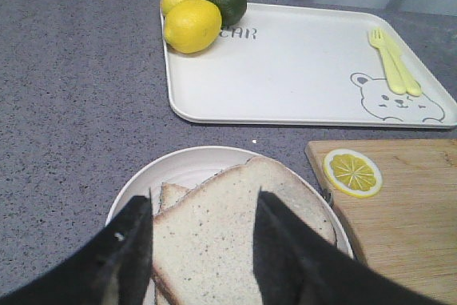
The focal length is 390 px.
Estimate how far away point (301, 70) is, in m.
0.529
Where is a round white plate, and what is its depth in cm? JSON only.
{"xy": [186, 168], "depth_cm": 36.9}
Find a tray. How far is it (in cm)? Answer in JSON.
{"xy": [292, 65], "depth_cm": 53.5}
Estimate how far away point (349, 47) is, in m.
0.593
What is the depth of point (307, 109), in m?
0.473
